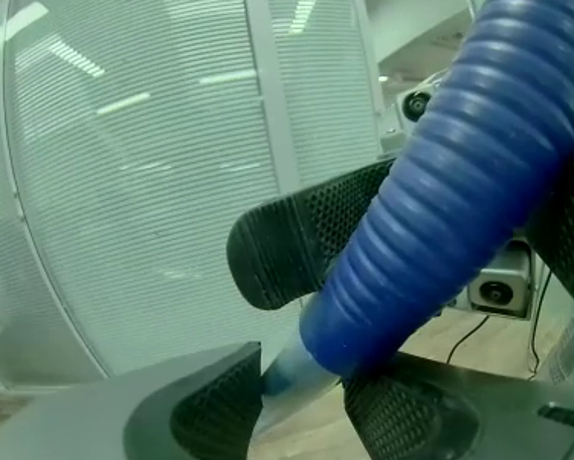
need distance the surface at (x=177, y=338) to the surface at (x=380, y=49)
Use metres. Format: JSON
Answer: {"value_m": 3.901}
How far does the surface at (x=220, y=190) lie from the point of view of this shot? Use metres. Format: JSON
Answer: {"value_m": 0.931}
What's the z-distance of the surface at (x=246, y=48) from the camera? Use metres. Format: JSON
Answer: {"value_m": 0.797}
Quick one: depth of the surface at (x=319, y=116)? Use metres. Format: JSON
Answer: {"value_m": 0.926}
